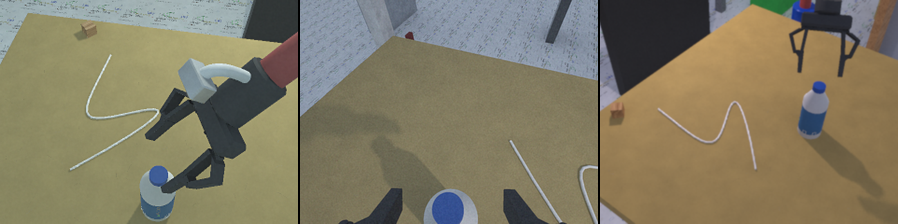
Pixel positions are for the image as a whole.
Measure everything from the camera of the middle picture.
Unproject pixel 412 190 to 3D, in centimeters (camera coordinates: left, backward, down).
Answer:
(6.5, -33.4, 14.2)

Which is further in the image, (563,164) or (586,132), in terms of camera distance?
(586,132)

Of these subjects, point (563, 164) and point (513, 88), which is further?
point (513, 88)

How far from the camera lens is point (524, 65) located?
0.523 m

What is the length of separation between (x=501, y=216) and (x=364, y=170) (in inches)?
10.41

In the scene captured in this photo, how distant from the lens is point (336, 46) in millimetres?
2152

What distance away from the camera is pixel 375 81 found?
52.1 cm

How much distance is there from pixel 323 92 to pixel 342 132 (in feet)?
5.168

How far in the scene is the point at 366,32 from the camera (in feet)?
7.615

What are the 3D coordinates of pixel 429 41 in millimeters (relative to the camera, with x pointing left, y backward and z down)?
(224, -2097, -793)

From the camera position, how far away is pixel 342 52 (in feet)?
6.802

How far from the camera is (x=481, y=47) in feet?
6.442

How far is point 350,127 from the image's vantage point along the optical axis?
428 millimetres

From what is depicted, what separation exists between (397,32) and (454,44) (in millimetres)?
775

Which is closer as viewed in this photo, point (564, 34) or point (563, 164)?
point (563, 164)

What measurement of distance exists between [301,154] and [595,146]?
1.980ft

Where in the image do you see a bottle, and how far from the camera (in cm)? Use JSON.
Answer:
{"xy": [450, 208], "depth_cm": 17.3}

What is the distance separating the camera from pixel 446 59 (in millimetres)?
563
